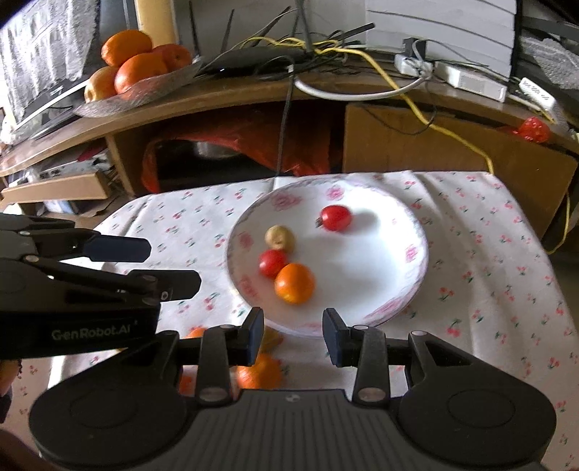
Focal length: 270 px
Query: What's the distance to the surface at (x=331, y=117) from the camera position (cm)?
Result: About 50.2 centimetres
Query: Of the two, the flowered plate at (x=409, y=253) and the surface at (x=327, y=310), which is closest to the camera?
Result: The surface at (x=327, y=310)
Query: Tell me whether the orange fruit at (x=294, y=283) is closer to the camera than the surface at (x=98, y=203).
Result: Yes
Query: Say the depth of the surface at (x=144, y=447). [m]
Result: About 0.035 metres
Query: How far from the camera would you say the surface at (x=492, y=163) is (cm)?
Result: About 30.0 centimetres
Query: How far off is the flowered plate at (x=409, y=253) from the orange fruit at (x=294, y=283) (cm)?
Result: About 10.6 centimetres
